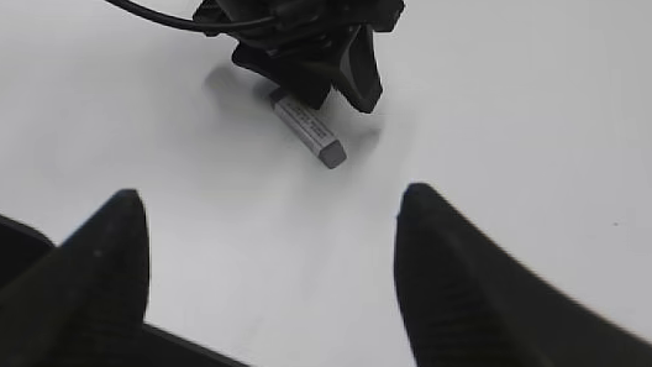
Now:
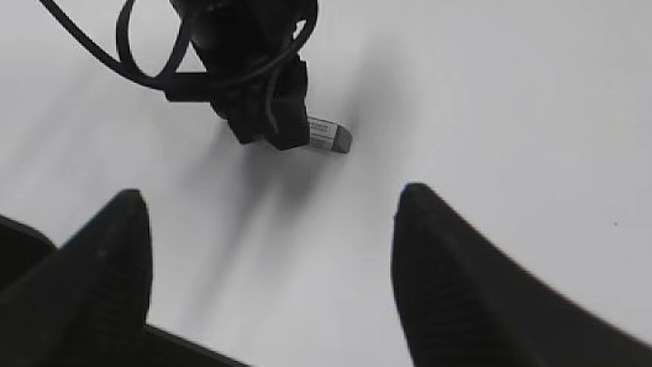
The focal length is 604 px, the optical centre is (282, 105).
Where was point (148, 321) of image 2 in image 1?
[147, 321]
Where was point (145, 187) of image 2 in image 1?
[142, 186]
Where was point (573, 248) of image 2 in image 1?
[574, 248]
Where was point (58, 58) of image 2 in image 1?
[58, 57]
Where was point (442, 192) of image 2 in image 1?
[444, 192]
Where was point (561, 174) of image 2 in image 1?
[561, 174]
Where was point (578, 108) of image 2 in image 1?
[578, 108]
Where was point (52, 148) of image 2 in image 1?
[51, 147]
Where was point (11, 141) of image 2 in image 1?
[10, 140]
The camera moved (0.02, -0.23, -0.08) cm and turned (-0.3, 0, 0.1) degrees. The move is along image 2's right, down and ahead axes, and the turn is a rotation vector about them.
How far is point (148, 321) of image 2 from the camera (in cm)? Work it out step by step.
In image 1: (147, 321)
Lens distortion: small
With the camera's turn undone = (147, 321) rotated by (0.3, 0, -0.1) degrees = (148, 318)
Parallax in y = 318 − 321 = -3 px, too small to triangulate
Estimated depth ≈ 32.1 cm
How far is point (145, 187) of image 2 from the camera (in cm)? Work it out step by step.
In image 1: (142, 186)
Lens distortion: small
With the camera's turn undone = (142, 186) rotated by (0.3, 0, -0.1) degrees = (142, 183)
Parallax in y = 183 − 187 = -4 px, too small to triangulate
Estimated depth ≈ 36.3 cm
